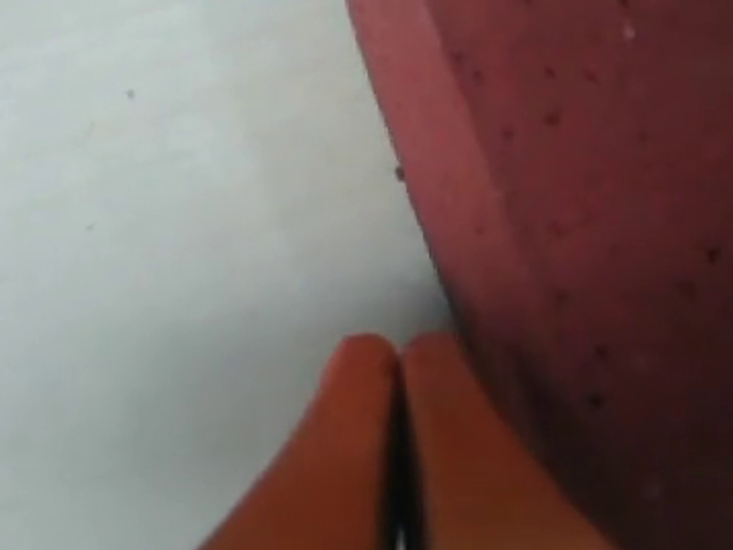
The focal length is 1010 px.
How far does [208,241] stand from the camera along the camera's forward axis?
145 millimetres

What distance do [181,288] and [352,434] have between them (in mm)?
58

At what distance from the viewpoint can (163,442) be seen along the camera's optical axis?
0.149 m

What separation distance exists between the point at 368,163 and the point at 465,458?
0.217 ft

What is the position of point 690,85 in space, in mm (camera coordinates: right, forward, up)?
(33, 101, 19)

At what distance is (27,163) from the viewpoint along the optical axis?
0.458 ft

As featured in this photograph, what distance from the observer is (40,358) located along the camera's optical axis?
14.4 cm

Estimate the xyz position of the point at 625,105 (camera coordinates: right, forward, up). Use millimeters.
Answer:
(26, 101, 17)

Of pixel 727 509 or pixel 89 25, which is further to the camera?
pixel 89 25

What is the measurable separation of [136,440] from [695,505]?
0.260ft

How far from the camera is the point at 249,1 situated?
0.140m

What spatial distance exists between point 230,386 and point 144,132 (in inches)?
1.52

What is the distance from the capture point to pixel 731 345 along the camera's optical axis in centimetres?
10.2

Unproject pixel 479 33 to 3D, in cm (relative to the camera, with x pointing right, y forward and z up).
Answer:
(1.2, 10.1, 2.5)

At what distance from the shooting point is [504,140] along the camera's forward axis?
0.101 metres

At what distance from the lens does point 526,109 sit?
0.101 meters

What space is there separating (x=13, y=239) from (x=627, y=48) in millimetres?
87

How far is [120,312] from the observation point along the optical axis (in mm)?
145

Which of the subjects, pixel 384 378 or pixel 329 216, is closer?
pixel 384 378

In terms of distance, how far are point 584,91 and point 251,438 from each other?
76mm
